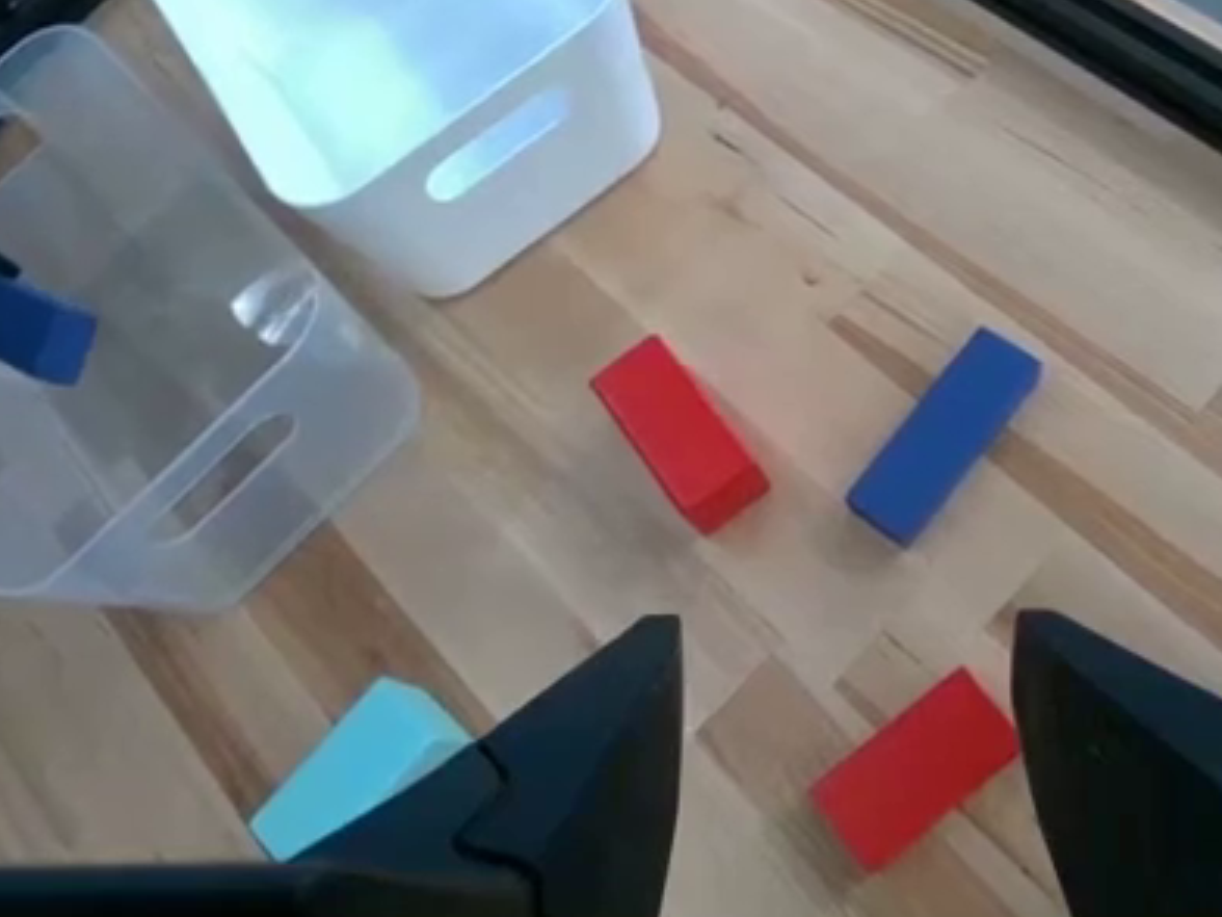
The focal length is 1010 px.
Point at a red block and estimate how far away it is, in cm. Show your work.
Location: (706, 472)
Endpoints: (622, 359), (738, 514)
Size in the image = √((738 − 622)² + (514 − 359)²) = 194 px
Real size ≈ 6.5 cm
Depth = focal length × real size ÷ size in the image = 1010 × 6.5 ÷ 194 = 33.8 cm
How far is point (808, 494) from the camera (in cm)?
34.8
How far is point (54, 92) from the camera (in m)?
0.481
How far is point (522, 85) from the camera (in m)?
0.328
